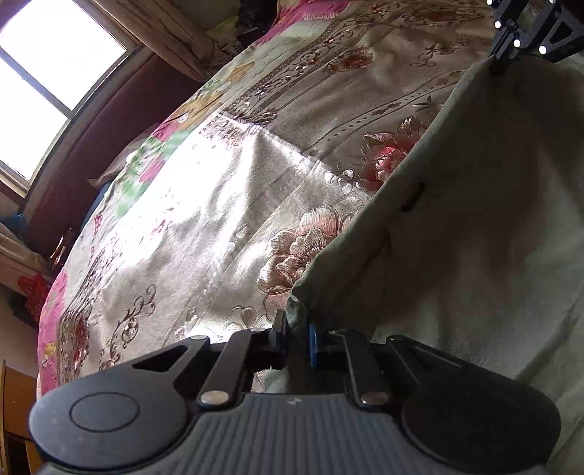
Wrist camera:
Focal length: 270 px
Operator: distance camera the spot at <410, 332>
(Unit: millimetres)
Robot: 139 mm
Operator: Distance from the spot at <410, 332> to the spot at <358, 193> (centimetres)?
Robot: 12.5 cm
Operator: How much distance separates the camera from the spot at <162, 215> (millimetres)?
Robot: 391 mm
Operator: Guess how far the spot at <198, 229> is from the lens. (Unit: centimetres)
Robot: 31.2 cm
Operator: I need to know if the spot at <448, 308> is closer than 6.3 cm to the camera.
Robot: no
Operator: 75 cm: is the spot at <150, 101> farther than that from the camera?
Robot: yes
